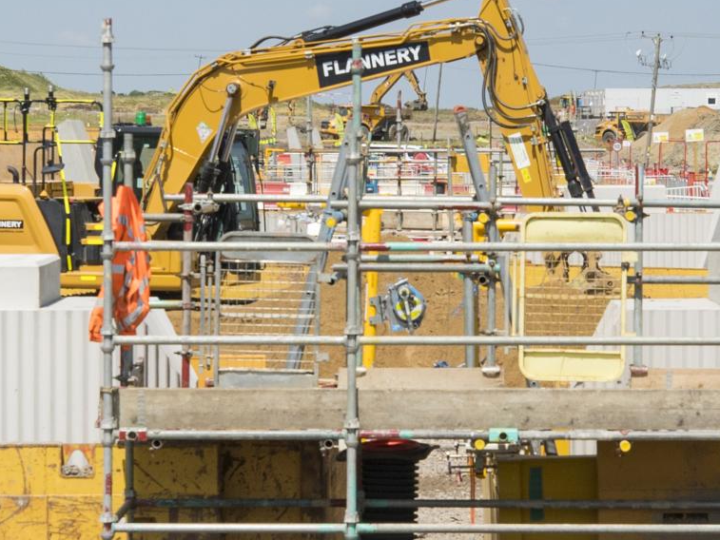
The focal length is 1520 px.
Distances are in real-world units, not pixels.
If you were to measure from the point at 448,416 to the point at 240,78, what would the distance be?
1054cm

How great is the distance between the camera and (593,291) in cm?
1451

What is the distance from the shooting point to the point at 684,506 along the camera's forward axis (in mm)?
8709

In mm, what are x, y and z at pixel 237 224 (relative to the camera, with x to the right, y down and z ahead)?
(-1680, -626, 20889)

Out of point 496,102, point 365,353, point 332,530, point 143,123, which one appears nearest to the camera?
point 332,530

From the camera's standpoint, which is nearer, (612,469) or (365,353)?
(612,469)

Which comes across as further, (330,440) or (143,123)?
(143,123)

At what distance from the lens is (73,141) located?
83.8 ft

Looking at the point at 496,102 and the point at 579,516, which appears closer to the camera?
the point at 579,516

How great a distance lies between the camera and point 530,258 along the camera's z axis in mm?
15146

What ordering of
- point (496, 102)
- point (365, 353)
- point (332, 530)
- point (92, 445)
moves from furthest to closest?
point (496, 102) → point (365, 353) → point (92, 445) → point (332, 530)

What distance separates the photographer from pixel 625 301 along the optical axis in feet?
34.2

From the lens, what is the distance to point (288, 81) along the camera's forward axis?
1742cm

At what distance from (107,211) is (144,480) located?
1974 millimetres

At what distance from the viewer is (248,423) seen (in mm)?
7708

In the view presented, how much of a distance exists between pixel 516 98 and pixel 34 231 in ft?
23.0

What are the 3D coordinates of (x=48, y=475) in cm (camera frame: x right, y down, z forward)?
(-188, 124, 934)

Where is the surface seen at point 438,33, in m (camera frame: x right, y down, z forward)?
(0.90, -2.70, 17.21)

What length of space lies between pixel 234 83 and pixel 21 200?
4499 mm

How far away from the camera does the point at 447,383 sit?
8.54 metres

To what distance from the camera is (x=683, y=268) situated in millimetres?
19034

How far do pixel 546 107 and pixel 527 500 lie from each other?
9.36 metres

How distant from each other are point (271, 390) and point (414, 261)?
3.74m
